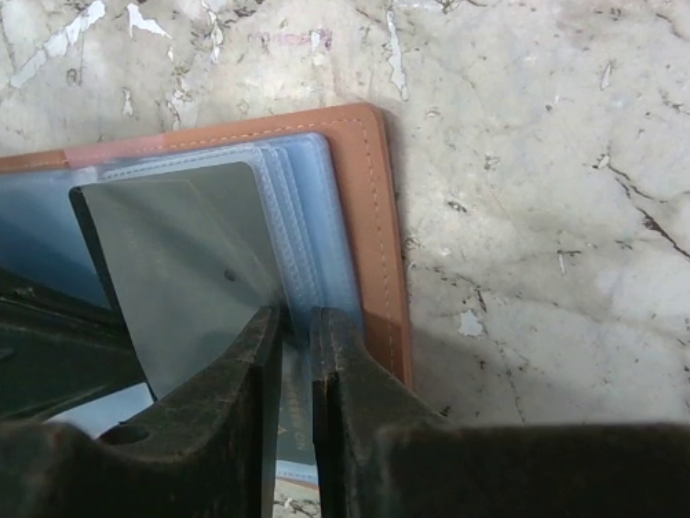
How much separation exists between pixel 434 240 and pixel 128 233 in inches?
3.58

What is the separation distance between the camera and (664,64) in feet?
0.35

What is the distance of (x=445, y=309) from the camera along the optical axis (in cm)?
14.1

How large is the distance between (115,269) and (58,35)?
0.09 metres

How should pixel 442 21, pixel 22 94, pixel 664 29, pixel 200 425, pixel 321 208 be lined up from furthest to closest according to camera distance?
pixel 22 94 → pixel 321 208 → pixel 442 21 → pixel 664 29 → pixel 200 425

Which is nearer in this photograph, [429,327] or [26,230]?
[429,327]

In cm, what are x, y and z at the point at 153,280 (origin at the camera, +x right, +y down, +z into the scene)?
(-5.7, 0.6, 17.4)

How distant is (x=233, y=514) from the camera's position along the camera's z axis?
7.1cm

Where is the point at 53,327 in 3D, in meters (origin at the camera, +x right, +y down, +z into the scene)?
(-0.082, 0.019, 0.166)

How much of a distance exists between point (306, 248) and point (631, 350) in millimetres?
77

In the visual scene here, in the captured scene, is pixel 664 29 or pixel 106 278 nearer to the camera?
pixel 664 29

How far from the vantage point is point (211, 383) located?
3.68 inches

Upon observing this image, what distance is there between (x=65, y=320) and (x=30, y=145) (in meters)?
0.09

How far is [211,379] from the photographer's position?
9.5 cm

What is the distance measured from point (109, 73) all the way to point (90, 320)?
0.259 ft

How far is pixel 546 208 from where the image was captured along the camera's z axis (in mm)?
124

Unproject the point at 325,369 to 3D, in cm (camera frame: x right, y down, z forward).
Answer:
(-0.4, 1.9, 10.5)

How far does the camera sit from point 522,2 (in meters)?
0.12

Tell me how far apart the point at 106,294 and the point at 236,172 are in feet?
0.21

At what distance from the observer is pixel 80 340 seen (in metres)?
0.17

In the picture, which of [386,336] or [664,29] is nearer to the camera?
[664,29]

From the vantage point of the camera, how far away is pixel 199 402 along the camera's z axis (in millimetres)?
85

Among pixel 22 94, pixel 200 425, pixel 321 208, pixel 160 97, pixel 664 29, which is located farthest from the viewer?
pixel 22 94
